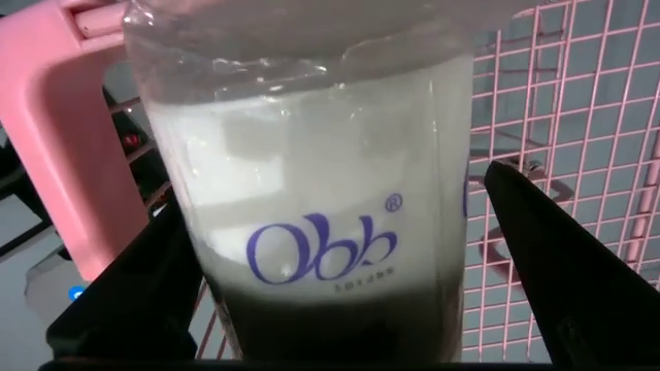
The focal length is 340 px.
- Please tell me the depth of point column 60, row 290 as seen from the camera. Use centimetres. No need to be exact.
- About 73 centimeters from the camera.
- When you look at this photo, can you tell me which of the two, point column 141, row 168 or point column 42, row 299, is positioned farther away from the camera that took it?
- Point column 42, row 299, by depth.
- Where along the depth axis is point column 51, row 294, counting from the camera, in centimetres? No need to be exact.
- Close to 74 centimeters.
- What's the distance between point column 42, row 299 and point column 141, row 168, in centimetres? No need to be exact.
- Roughly 40 centimeters in a straight line.
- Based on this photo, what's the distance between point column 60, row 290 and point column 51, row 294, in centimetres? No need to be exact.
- Somewhere around 3 centimeters.
